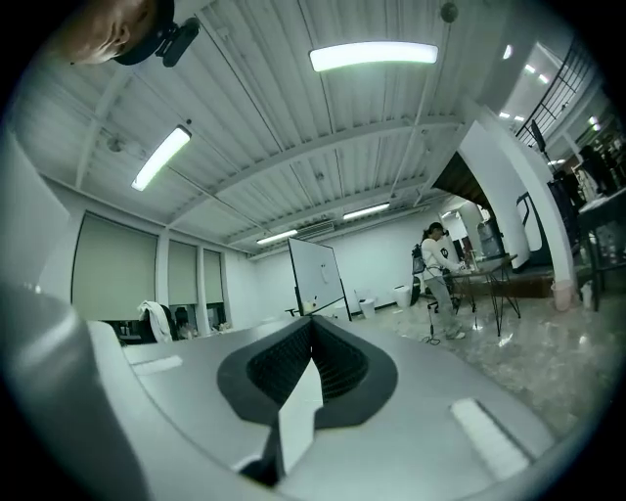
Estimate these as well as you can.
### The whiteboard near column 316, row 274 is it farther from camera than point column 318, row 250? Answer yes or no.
No.

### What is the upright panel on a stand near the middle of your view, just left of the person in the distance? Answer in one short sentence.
It is a whiteboard.

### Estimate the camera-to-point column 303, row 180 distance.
Around 261 cm.

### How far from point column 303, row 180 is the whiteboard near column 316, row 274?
Around 172 cm.

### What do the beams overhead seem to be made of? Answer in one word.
Metal

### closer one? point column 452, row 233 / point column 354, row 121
Point column 354, row 121.

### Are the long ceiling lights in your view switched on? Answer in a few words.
Yes, they are on.

